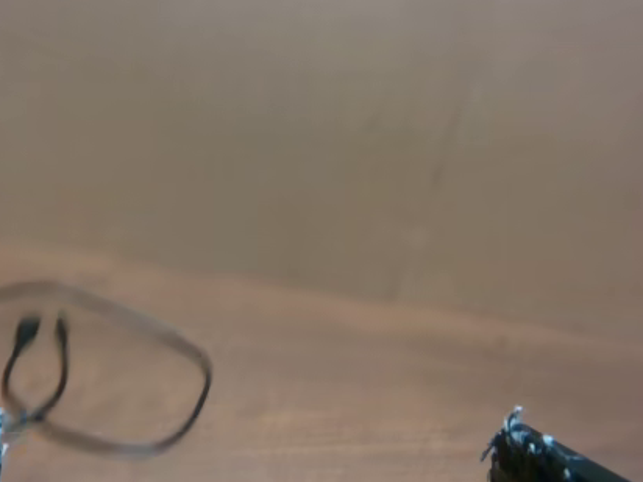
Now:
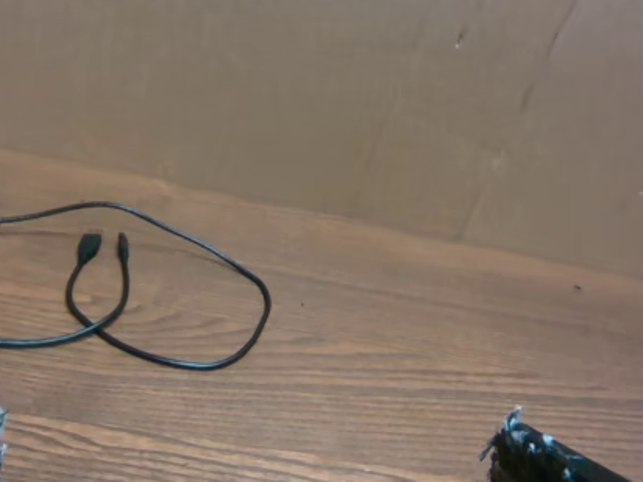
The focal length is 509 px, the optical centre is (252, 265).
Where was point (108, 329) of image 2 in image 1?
[47, 415]
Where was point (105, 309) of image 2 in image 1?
[44, 394]
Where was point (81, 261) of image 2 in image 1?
[19, 345]
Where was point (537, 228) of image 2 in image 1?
[461, 286]
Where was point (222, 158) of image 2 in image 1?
[161, 233]
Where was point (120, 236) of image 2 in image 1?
[60, 316]
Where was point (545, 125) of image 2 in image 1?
[457, 193]
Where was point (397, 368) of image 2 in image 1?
[336, 434]
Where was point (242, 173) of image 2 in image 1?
[182, 247]
